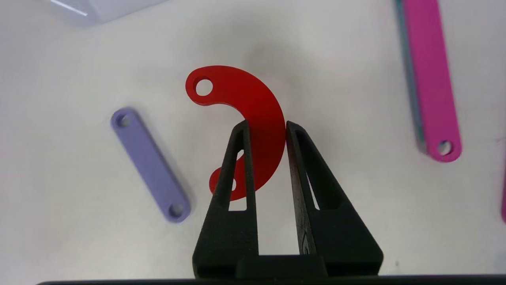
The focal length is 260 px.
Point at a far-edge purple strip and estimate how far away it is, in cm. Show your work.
Position in the image: (150, 166)
Edge pixels: (118, 110), (184, 219)
Apparent size = √((184 - 118)² + (219 - 110)²) = 127 px
Actual size ≈ 9.0 cm
Distance = focal length × actual size / apparent size = 260 × 9.0 / 127 = 18.4 cm
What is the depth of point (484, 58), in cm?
16.7
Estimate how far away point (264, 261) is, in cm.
6.0
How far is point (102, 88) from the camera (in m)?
0.186
